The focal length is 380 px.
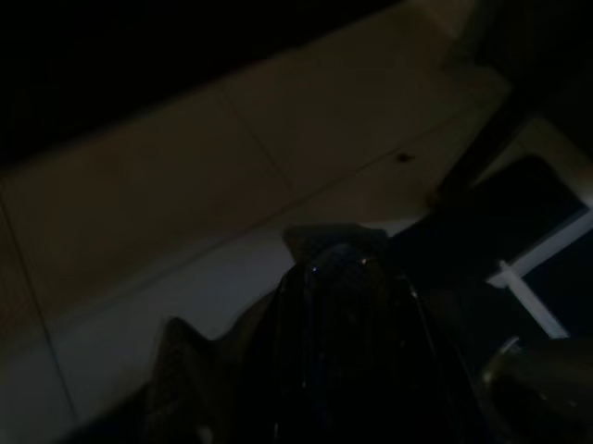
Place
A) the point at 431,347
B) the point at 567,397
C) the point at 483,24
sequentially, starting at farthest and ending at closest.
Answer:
the point at 483,24
the point at 567,397
the point at 431,347

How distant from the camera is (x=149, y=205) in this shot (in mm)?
868

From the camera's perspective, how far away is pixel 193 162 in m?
0.92

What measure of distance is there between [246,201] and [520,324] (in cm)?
66.3

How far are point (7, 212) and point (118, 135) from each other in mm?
299

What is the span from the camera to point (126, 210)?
33.87 inches

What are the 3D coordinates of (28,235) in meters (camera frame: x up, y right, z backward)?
(-0.030, -0.611, -0.831)

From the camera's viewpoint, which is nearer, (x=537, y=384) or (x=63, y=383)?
(x=537, y=384)

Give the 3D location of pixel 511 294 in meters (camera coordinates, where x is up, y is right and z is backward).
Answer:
(-0.160, 0.464, -0.827)

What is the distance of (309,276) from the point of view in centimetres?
10.0

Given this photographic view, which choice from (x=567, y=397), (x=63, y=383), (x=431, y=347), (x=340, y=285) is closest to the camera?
(x=431, y=347)

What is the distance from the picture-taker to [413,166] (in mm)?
959

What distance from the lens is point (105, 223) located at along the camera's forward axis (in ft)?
2.78

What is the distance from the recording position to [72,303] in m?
0.79

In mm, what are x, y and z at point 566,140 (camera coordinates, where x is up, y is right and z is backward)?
(219, 704, -995)

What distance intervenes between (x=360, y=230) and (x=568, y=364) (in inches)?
12.32

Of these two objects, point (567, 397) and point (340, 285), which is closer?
point (340, 285)

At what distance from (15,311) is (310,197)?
675 mm

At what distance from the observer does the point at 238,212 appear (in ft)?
2.87

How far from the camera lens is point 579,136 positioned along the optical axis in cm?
94.6

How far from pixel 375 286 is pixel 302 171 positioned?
0.84 meters

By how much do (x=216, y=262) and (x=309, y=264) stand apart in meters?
0.75
